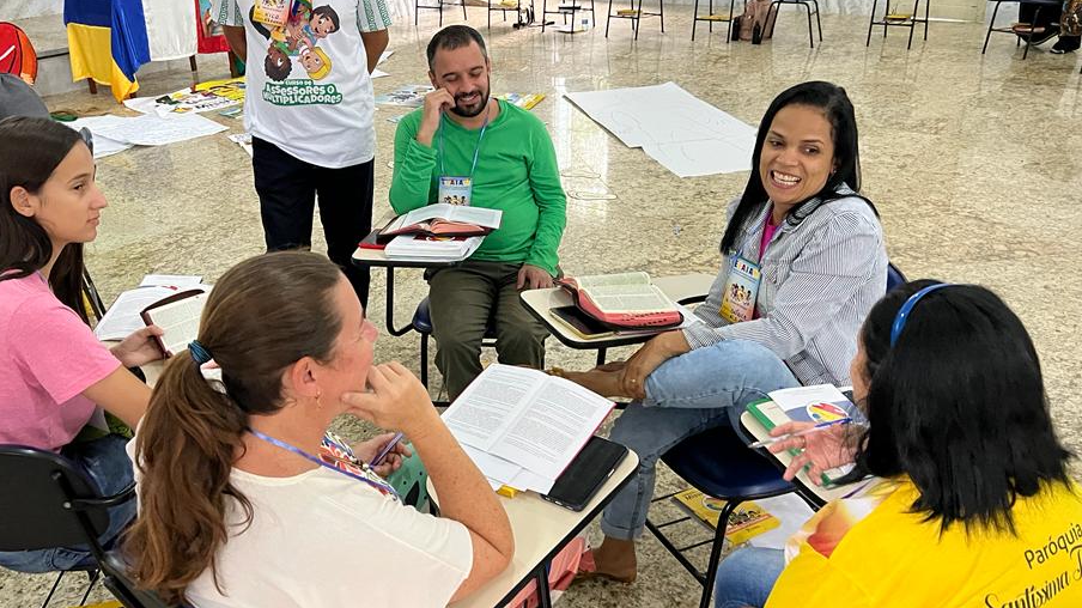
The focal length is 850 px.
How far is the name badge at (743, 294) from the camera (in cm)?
229.7
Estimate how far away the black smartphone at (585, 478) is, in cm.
152.4
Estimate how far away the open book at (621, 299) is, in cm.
214.5
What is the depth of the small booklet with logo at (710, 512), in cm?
250.4
